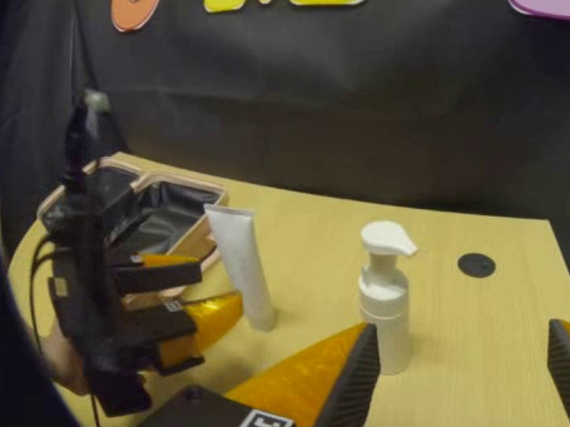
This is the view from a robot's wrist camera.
### Tell me the distance from the viewpoint to the surface at column 331, row 59.
A. 39.5 cm B. 61.6 cm C. 25.3 cm D. 16.2 cm
B

### If I'm looking through this camera, how far away is the surface at column 409, row 159?
A. 17.6 cm B. 67.5 cm C. 34.5 cm
B

### What's the distance between the surface at column 466, row 163 and the surface at column 526, row 312?
A. 30.3 cm B. 15.9 cm
A

### what depth is the surface at column 526, row 312 at
A. 204.5 cm B. 427.3 cm C. 46.9 cm D. 97.9 cm
C

### ok so the surface at column 137, row 11 and the surface at column 466, row 163, which one is further away from the camera in this shot
A. the surface at column 137, row 11 B. the surface at column 466, row 163
A

### Figure out the depth difference between the surface at column 129, row 145 and the closer surface at column 325, row 61
A. 52.4 cm B. 37.3 cm
B

### What distance is there between the surface at column 137, row 11 and the surface at column 129, row 145?
A. 36.5 cm B. 26.1 cm
A

